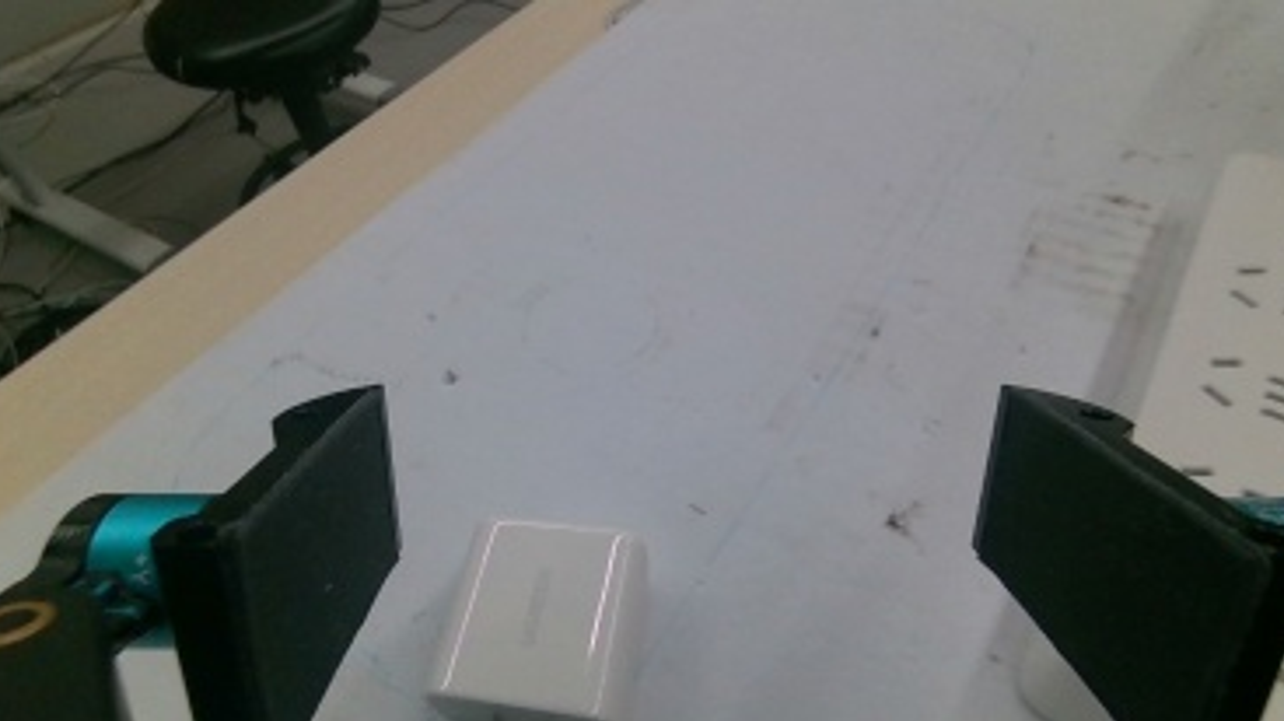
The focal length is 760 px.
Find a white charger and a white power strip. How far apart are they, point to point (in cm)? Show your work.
White charger: pixel (544, 628), depth ≈ 18.1 cm
White power strip: pixel (1250, 411), depth ≈ 19.9 cm
Offset across the image ≈ 19.2 cm
Depth offset = 19.9 - 18.1 = 1.8 cm
Distance = sqrt(offset across the image^2 + depth offset^2) = sqrt(19.2^2 + 1.8^2) = 19.3 cm
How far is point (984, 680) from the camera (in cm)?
19.2
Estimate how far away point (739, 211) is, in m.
0.31
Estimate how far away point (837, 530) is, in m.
0.22
